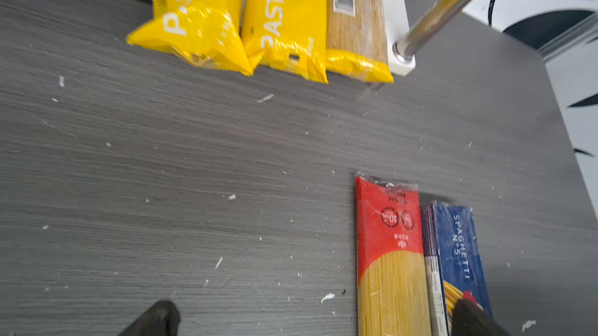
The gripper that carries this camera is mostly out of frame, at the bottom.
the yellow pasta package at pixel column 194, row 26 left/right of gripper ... left
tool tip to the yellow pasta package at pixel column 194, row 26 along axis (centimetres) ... 16.6
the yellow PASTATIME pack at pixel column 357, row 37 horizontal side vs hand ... right
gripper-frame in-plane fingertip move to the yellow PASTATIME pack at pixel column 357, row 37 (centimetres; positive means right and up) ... [5.3, 6.0]
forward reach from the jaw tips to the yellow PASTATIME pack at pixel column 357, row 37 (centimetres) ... 25.4
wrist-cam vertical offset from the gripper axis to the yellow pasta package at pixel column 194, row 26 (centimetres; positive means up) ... 7.5
